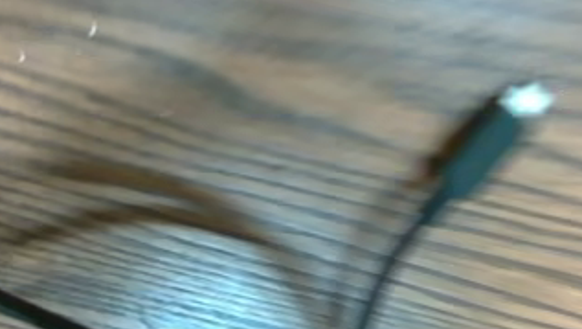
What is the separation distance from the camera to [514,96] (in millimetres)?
152

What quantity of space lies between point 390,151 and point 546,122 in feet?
0.131

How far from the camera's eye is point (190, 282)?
0.169 metres

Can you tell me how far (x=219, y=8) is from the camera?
14.8cm

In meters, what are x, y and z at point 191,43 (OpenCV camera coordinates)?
(-0.025, -0.030, 0.150)

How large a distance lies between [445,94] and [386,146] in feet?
0.063

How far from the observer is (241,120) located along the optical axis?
15.5 cm

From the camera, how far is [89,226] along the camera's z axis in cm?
16.5

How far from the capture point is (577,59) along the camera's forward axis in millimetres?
149

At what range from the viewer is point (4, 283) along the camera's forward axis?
6.70 inches

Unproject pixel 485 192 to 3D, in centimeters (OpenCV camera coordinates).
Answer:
(5.2, 0.8, 15.9)

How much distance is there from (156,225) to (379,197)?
2.41 inches

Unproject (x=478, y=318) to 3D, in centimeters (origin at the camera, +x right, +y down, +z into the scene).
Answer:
(5.4, 4.5, 17.0)

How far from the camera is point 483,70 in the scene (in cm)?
15.1

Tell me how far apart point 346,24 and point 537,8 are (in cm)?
4.6

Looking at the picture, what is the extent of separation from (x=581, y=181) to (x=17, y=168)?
150 millimetres

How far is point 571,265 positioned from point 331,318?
69mm

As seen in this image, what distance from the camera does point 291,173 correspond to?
0.522ft

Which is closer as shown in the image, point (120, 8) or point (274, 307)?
point (120, 8)

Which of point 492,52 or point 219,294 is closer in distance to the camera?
point 492,52
